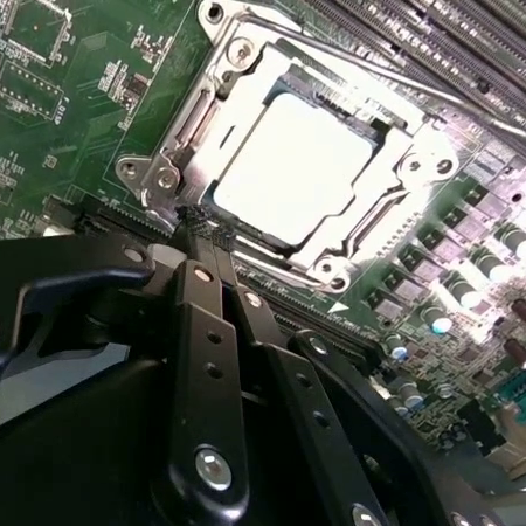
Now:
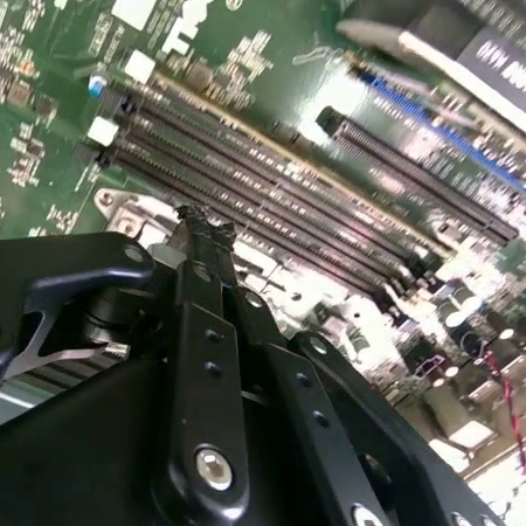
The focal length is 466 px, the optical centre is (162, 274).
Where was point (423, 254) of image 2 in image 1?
out of view
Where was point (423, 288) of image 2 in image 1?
out of view
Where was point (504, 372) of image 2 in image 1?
out of view
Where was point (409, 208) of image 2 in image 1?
out of view
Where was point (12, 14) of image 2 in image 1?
out of view
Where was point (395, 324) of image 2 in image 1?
out of view
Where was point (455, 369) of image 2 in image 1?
out of view
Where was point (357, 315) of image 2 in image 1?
[515, 197]
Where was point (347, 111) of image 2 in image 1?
out of view
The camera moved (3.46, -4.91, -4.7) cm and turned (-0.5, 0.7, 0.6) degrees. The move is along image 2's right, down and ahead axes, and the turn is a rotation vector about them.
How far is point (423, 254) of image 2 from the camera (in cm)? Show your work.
Match in image 1: out of view, so can't triangulate
Estimated depth ≈ 19.2 cm
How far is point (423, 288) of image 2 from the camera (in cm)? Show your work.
Match in image 1: out of view, so can't triangulate
Estimated depth ≈ 18.8 cm
